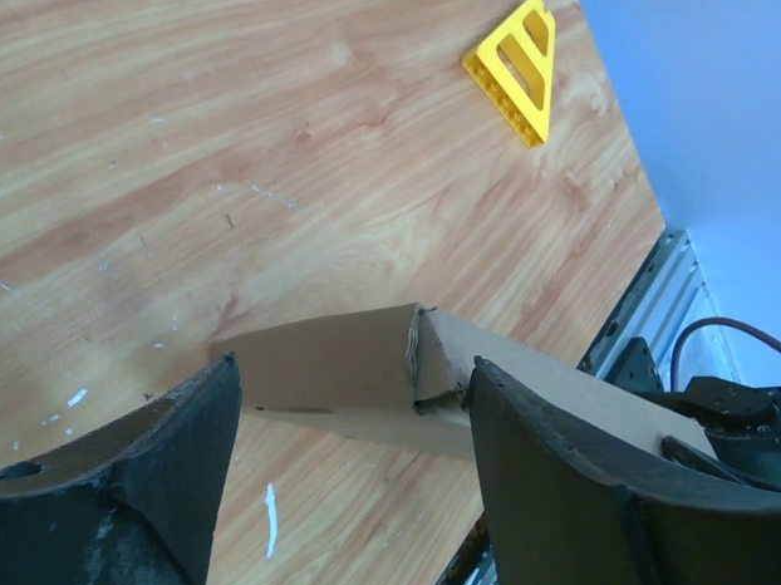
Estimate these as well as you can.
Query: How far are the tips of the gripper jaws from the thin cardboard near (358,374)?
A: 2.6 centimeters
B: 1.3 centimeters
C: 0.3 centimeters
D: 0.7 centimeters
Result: A
